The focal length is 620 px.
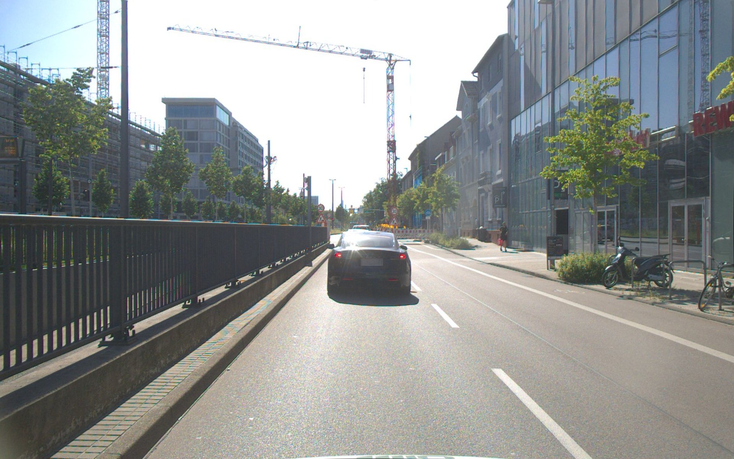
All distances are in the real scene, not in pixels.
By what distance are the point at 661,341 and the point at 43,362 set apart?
8.09 m

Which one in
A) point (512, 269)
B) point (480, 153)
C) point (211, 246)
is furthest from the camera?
point (480, 153)

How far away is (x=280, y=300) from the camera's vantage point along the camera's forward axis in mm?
11472

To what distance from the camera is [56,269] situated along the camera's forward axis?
4073 millimetres

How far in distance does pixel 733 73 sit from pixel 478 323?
6.11 metres

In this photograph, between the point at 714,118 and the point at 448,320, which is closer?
the point at 448,320

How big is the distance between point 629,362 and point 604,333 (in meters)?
2.22

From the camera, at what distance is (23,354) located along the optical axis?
3664mm

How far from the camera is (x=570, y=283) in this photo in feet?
64.0

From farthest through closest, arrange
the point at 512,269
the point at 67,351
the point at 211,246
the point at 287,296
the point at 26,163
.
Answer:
the point at 512,269 → the point at 26,163 → the point at 287,296 → the point at 211,246 → the point at 67,351

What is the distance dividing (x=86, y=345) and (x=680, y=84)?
22403mm

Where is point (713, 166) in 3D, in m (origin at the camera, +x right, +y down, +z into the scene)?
(10.99, -1.84, 19.94)

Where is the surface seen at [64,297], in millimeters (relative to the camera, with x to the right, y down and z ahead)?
(-2115, 471, 4232)

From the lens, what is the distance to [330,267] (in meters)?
24.1

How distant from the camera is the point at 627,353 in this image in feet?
26.2

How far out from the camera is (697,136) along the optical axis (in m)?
20.4

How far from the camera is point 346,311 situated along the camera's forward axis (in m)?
11.2

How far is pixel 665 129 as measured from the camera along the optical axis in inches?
888

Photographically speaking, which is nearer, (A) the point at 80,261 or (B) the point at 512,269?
(A) the point at 80,261

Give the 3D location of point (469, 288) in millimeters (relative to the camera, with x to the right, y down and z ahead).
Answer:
(2565, 1599, 16373)

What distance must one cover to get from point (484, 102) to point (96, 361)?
53024mm

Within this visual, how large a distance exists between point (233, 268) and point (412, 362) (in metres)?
3.96

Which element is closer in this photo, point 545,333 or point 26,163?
point 545,333
